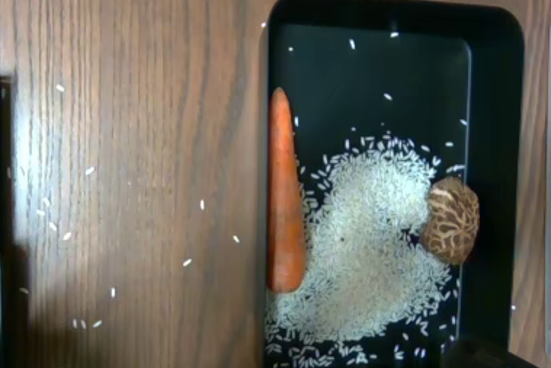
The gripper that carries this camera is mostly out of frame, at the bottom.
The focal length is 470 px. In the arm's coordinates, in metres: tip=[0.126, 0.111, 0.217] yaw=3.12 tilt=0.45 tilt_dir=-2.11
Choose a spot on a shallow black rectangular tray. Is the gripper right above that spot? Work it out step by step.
Shallow black rectangular tray: at (445, 66)
Where the gripper would land: (142, 222)
Error right in the picture ≈ 0.223 m
Error up in the picture ≈ 0.114 m
Picture right, in the arm's axes = (cos(yaw), sin(yaw)) = (cos(3.12), sin(3.12)) = (-1.000, 0.022)
Picture up, in the arm's axes = (-sin(yaw), cos(yaw)) = (-0.022, -1.000)
Move = error right × picture right + error up × picture up = 0.223 × (-1.000, 0.022) + 0.114 × (-0.022, -1.000) = (-0.226, -0.109) m
Target = tip + move = (0.126, 0.111) + (-0.226, -0.109) = (-0.100, 0.002) m
Distance to move = √((-0.226)² + (-0.109)²) = 0.251 m
Lined up (within 0.02 m)? 0.251 ≥ 0.02, so no
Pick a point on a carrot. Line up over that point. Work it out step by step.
Carrot: at (287, 229)
Where the gripper would land: (142, 222)
Error right in the picture ≈ 0.091 m
Error up in the picture ≈ -0.003 m
Picture right, in the arm's axes = (cos(yaw), sin(yaw)) = (cos(3.12), sin(3.12)) = (-1.000, 0.022)
Picture up, in the arm's axes = (-sin(yaw), cos(yaw)) = (-0.022, -1.000)
Move = error right × picture right + error up × picture up = 0.091 × (-1.000, 0.022) + (-0.003) × (-0.022, -1.000) = (-0.091, 0.005) m
Target = tip + move = (0.126, 0.111) + (-0.091, 0.005) = (0.035, 0.116) m
Distance to move = √((-0.091)² + 0.005²) = 0.091 m
Lined up before the move (within 0.02 m)? 0.091 ≥ 0.02, so no
